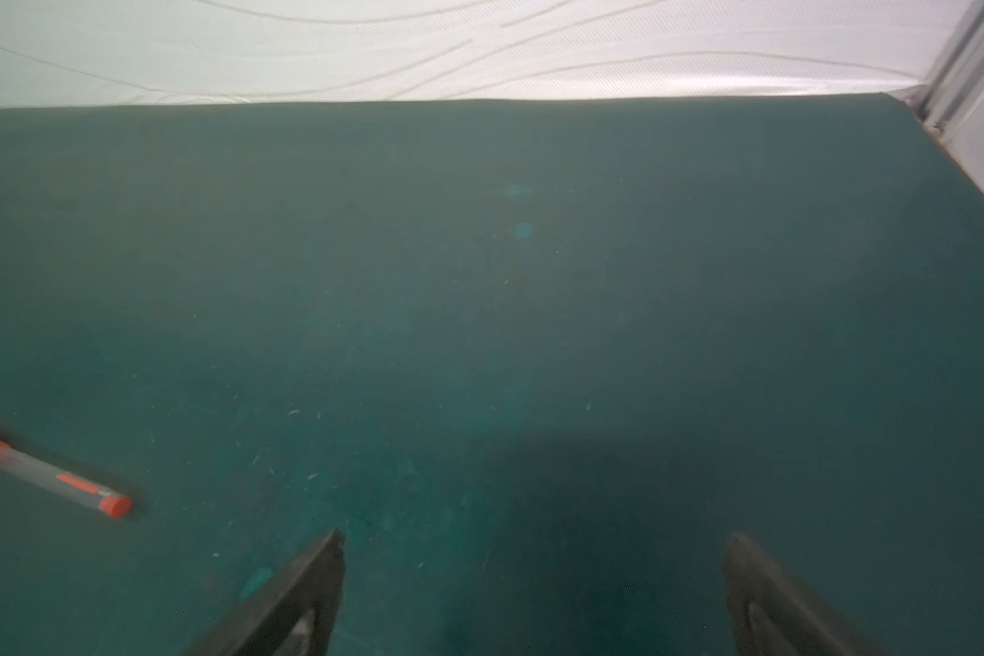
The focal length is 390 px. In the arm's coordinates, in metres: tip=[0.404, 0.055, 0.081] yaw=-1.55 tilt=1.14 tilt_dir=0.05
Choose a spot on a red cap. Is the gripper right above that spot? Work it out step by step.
Red cap: at (115, 505)
Going straight down, the gripper lands at: (536, 601)
Gap right in the picture ~ -0.193 m
Gap up in the picture ~ 0.033 m
Picture right, in the arm's axes = (cos(yaw), sin(yaw)) = (cos(-1.55), sin(-1.55)) = (0.021, -1.000)
Picture up, in the arm's axes = (-sin(yaw), cos(yaw)) = (1.000, 0.021)
Move = gap right * picture right + gap up * picture up = -0.193 * (0.021, -1.000) + 0.033 * (1.000, 0.021) = (0.029, 0.194) m
Target = tip + move = (0.404, 0.055) + (0.029, 0.194) = (0.433, 0.249) m
Distance to move = sqrt(0.029**2 + 0.194**2) = 0.196 m
Lined up (within 0.02 m)? 0.196 >= 0.02, so no
